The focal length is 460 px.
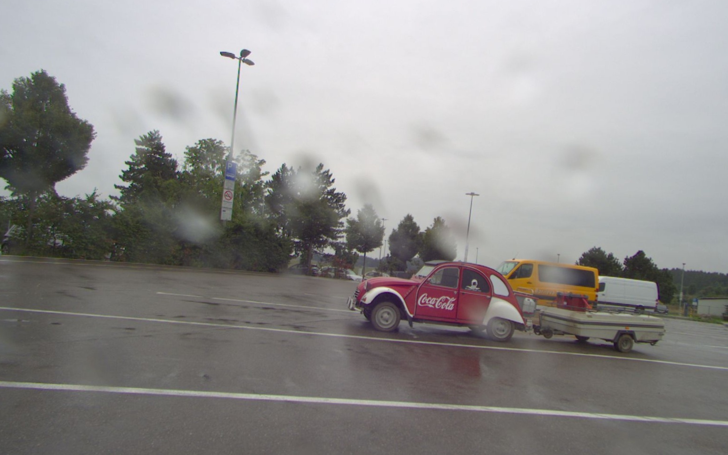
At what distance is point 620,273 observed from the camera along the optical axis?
124ft

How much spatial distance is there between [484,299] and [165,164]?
52400 millimetres

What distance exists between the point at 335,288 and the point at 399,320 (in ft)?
31.2

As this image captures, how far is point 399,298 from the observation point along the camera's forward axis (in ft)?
30.4

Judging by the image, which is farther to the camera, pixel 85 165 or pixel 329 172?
pixel 329 172

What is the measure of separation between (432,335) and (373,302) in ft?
4.54

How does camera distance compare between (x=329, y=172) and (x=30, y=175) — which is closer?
(x=30, y=175)

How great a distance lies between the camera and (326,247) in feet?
184

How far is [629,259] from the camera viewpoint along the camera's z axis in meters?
41.5

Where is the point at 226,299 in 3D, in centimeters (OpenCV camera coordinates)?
(-322, 163, 1094)

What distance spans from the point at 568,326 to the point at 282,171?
4653cm

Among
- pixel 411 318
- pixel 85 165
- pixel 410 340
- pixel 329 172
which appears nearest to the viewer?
pixel 410 340

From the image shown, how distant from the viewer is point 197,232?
21.8 meters

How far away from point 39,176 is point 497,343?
16.2 metres

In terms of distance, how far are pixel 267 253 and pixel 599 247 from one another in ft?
96.0

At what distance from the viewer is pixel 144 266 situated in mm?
17957

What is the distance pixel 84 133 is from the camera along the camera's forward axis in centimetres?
1731

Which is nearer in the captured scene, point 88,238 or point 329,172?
point 88,238

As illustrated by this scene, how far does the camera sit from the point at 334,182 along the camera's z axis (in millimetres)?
53857

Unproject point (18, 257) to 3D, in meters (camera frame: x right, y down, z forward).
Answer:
(-11.09, 0.96, 15.34)

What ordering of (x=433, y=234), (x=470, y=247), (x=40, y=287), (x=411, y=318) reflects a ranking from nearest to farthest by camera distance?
1. (x=411, y=318)
2. (x=40, y=287)
3. (x=433, y=234)
4. (x=470, y=247)

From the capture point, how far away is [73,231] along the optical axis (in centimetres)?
1811

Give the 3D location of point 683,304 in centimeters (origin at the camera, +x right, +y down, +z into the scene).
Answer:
(5080, 1169, 7140)
